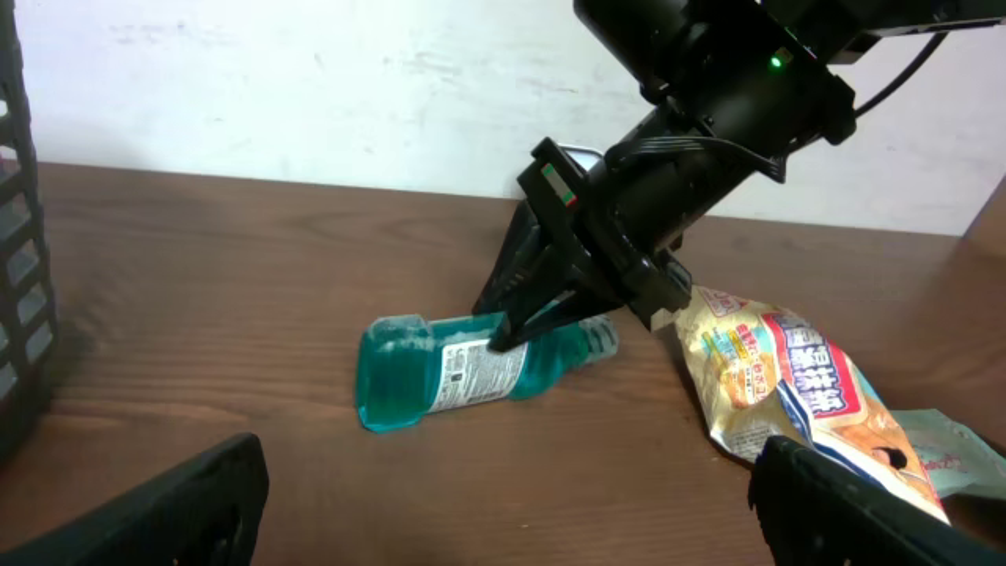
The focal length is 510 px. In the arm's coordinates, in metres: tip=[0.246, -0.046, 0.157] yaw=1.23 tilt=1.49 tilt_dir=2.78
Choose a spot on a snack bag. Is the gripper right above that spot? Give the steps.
Snack bag: pixel (780, 384)
Spot straight below the gripper: below the picture
Gap right in the picture: about 0.210 m
Gap up in the picture: about 0.194 m
Picture right, in the arm's axes = (cos(yaw), sin(yaw)) = (cos(1.23), sin(1.23)) = (0.334, 0.942)
Picture up, in the arm's axes = (-sin(yaw), cos(yaw)) = (-0.942, 0.334)
Move = gap right * picture right + gap up * picture up = 0.210 * (0.334, 0.942) + 0.194 * (-0.942, 0.334) = (-0.113, 0.263) m
Target = tip + move = (0.246, -0.046) + (-0.113, 0.263) = (0.133, 0.217) m
Length of the move = sqrt((-0.113)^2 + 0.263^2) = 0.286 m
Lined up (within 0.02 m)? 0.286 >= 0.02, so no
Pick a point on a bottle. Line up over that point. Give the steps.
Bottle: pixel (431, 370)
Spot straight below the gripper: below the picture
Gap right in the picture: about -0.019 m
Gap up in the picture: about 0.160 m
Picture right, in the arm's axes = (cos(yaw), sin(yaw)) = (cos(1.23), sin(1.23)) = (0.334, 0.942)
Picture up, in the arm's axes = (-sin(yaw), cos(yaw)) = (-0.942, 0.334)
Move = gap right * picture right + gap up * picture up = -0.019 * (0.334, 0.942) + 0.160 * (-0.942, 0.334) = (-0.157, 0.036) m
Target = tip + move = (0.246, -0.046) + (-0.157, 0.036) = (0.089, -0.010) m
Length of the move = sqrt((-0.157)^2 + 0.036^2) = 0.161 m
Lined up before moving (within 0.02 m)? 0.161 >= 0.02, so no
